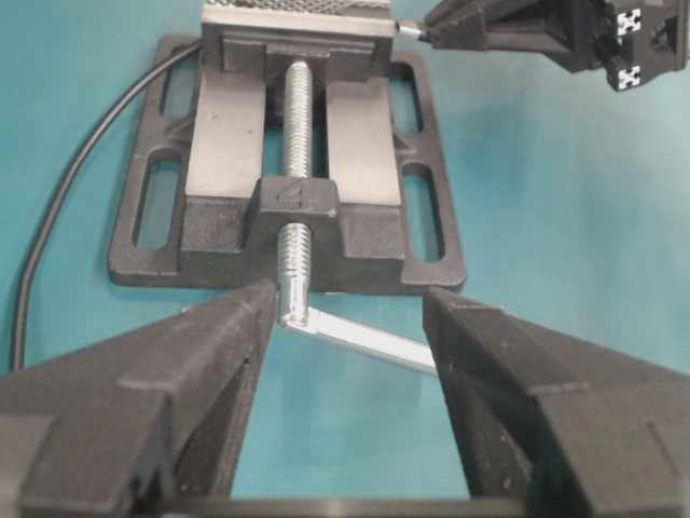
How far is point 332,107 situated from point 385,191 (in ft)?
0.219

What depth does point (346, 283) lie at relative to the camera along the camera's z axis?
0.318 metres

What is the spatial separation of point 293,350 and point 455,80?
23.2 centimetres

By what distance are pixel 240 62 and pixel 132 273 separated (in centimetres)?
13.6

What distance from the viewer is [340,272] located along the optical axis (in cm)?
31.2

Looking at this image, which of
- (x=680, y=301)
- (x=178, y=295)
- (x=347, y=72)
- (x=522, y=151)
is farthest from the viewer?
(x=522, y=151)

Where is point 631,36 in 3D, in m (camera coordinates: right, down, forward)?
(0.135, -0.099, 0.308)

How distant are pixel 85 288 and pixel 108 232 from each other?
34 mm

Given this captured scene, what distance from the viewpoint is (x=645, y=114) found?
0.445 meters

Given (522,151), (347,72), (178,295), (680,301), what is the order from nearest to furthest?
1. (178,295)
2. (680,301)
3. (347,72)
4. (522,151)

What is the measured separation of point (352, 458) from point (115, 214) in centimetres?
16.8

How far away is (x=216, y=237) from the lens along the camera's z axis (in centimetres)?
30.1

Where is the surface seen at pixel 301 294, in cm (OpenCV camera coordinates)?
(-1.2, 1.5, 26.2)

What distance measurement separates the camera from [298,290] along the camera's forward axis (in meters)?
0.262

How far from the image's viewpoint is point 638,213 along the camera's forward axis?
1.264ft

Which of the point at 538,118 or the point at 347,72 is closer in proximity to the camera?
the point at 347,72

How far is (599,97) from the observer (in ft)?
1.484

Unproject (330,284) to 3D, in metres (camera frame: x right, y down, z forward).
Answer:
(-0.001, 0.013, 0.318)

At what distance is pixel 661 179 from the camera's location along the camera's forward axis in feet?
1.330

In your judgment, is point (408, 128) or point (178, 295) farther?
point (408, 128)

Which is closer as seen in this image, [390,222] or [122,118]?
[390,222]

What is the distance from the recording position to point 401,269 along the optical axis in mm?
312
